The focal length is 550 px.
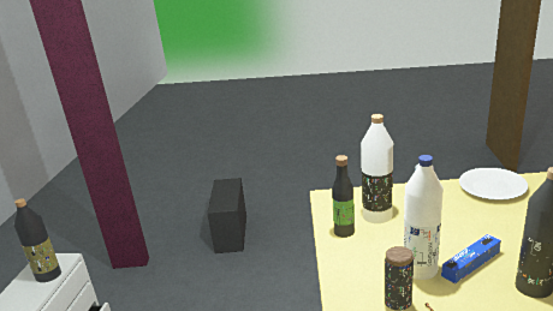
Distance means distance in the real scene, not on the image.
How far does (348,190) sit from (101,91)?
5.038 ft

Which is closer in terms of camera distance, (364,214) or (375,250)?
(375,250)

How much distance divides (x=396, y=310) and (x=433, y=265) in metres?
0.161

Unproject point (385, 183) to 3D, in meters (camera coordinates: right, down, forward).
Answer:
(0.303, 0.076, 1.482)

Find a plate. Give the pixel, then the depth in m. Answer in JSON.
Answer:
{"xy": [493, 183], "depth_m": 1.676}

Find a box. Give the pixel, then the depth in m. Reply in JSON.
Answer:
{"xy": [470, 258], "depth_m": 1.278}

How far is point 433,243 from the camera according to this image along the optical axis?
4.084 ft

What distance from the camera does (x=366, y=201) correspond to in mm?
1525

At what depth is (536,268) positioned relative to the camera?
1.149 metres

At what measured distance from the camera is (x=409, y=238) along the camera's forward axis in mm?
1257

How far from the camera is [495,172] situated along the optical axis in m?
1.716

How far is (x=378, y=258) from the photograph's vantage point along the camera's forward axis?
54.48 inches

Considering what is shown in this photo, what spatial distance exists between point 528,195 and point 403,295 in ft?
2.223

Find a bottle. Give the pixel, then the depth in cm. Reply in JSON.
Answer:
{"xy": [542, 237], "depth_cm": 111.3}

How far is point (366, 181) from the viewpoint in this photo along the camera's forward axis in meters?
1.498

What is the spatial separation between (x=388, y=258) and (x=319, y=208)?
0.513 meters

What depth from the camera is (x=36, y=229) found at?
1940 mm

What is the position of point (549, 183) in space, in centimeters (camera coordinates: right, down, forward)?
(57.5, 5.6, 109.0)
